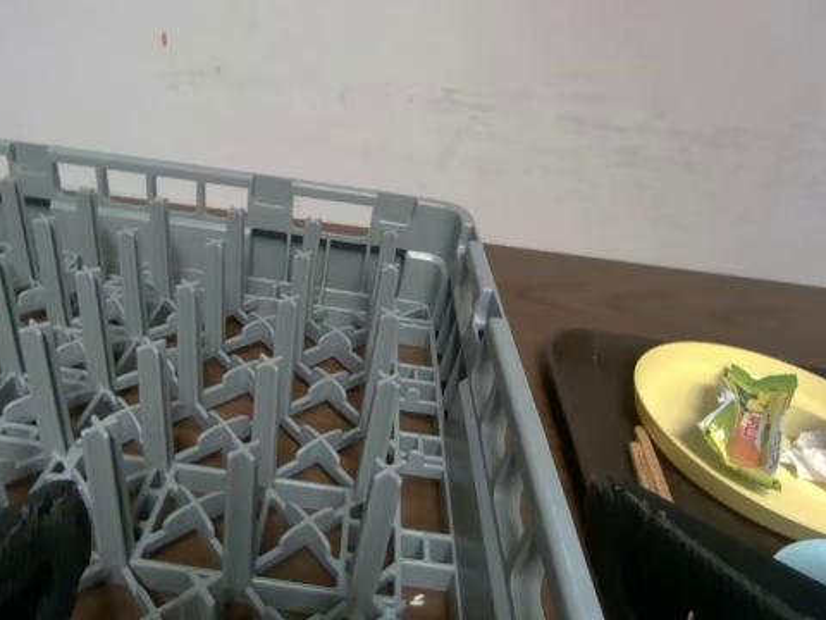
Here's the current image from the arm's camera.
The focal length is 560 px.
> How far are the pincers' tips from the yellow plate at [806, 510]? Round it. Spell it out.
fifteen inches
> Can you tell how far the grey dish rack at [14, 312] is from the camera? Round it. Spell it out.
thirteen inches
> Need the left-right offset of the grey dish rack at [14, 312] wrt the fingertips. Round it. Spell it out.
seven inches left
